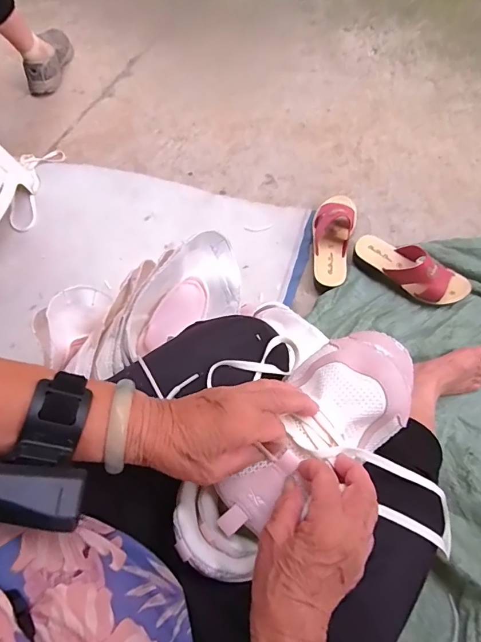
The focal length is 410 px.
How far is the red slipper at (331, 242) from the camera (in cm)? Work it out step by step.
Opposite edges: (339, 195), (322, 289)
True size parallel to the image plane ≈ 19.4 cm
Apparent size = √((339 - 322)² + (289 - 195)²) = 96 px
Depth = focal length × true size / apparent size = 410 × 19.4 / 96 = 82.9 cm
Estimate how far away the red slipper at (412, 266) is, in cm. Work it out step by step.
Opposite edges: (363, 236), (460, 300)
True size parallel to the image plane ≈ 22.4 cm
Apparent size = √((460 - 363)² + (300 - 236)²) = 116 px
Depth = focal length × true size / apparent size = 410 × 22.4 / 116 = 79.2 cm
